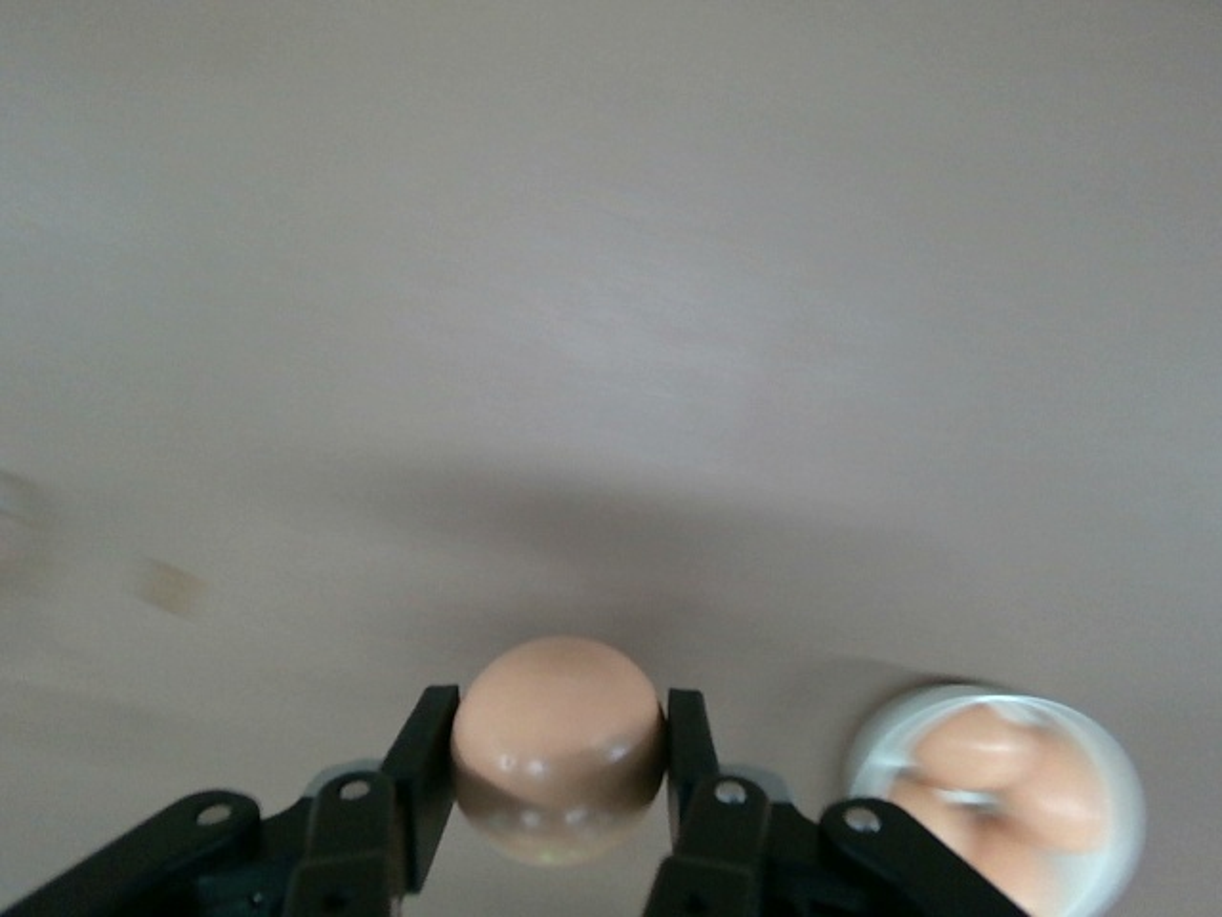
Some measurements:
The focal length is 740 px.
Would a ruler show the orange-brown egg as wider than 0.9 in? yes
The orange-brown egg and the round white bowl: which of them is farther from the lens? the round white bowl
